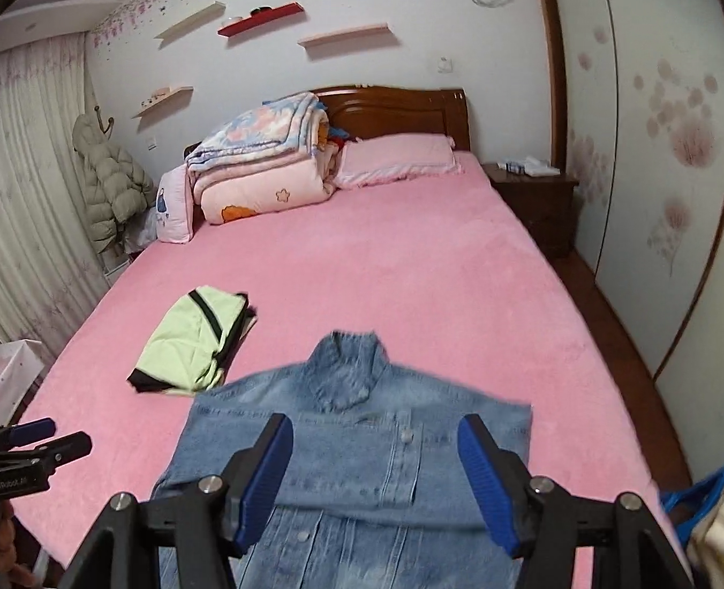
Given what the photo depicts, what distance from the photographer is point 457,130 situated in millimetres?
1654

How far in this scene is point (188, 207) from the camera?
4.641ft

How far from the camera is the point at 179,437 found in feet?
1.692

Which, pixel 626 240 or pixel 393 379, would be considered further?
pixel 626 240

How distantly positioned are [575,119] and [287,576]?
2.230m

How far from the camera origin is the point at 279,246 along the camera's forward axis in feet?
3.682

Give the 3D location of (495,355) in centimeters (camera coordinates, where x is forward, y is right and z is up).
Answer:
(55.7, 24.3, -10.8)

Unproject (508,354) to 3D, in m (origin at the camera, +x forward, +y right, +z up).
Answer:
(0.550, 0.269, -0.105)

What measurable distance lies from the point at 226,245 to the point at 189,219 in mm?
397

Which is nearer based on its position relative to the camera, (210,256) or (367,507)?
(367,507)

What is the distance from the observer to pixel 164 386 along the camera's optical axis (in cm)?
62.5

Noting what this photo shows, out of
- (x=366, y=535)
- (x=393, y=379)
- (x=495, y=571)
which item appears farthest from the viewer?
(x=393, y=379)

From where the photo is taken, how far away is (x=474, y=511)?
1.074 feet

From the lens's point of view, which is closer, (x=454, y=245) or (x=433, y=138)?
(x=454, y=245)

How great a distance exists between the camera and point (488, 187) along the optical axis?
4.263 feet

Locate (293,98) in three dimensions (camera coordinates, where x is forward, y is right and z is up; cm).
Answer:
(137.3, -33.6, 96.5)

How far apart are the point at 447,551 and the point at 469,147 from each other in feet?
6.226

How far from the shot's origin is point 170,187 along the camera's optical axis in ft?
4.475

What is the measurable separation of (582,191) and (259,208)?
5.770 ft

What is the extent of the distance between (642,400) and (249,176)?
193.3 cm

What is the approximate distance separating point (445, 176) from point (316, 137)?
0.626 metres

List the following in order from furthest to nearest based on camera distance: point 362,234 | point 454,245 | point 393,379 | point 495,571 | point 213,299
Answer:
point 362,234 > point 454,245 > point 213,299 > point 393,379 > point 495,571

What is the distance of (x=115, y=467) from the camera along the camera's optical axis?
45.9cm
